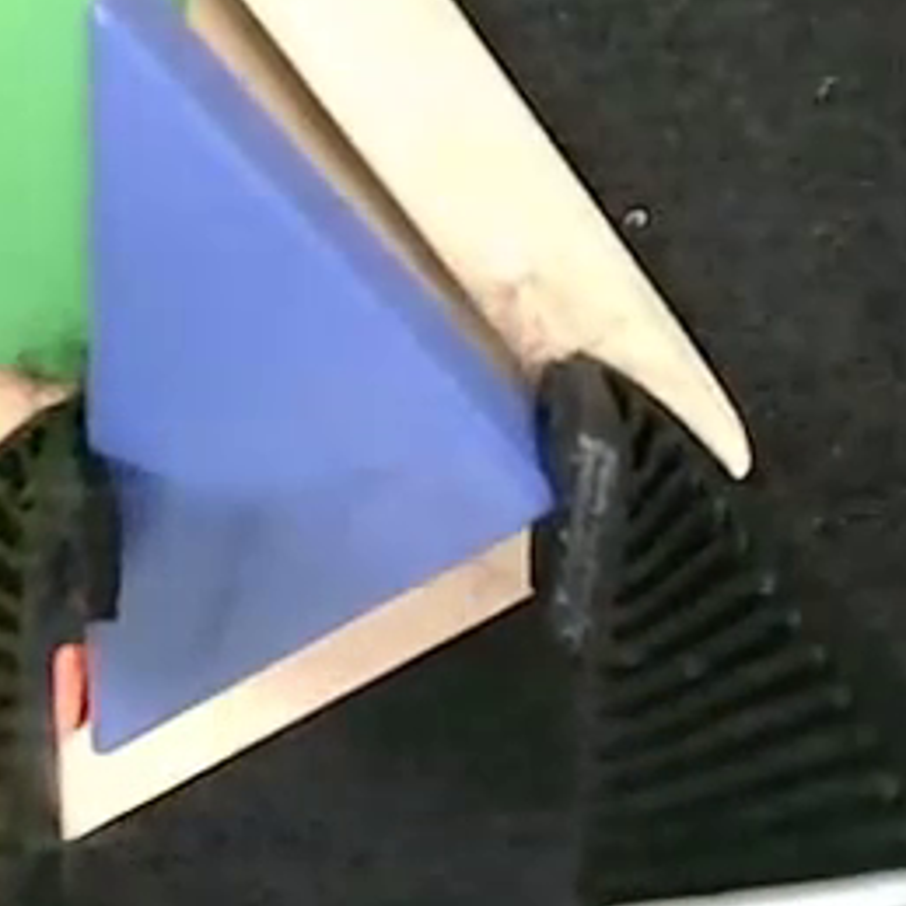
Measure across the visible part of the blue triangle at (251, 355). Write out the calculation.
Physical span ≈ 3.1 cm
Edges: (88, 359), (493, 350)
Apparent span = √((493 − 88)² + (359 − 350)²) = 405 px
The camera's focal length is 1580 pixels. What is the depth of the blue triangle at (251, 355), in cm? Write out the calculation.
Depth = focal length × physical span ÷ apparent span = 1580 × 3.1 ÷ 405 = 12.1 cm
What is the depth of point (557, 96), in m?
0.127
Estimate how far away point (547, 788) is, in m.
0.158
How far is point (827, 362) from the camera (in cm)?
13.8
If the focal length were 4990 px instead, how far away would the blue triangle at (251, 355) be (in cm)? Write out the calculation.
Depth = focal length × physical span ÷ apparent span = 4990 × 3.1 ÷ 405 = 38.2 cm
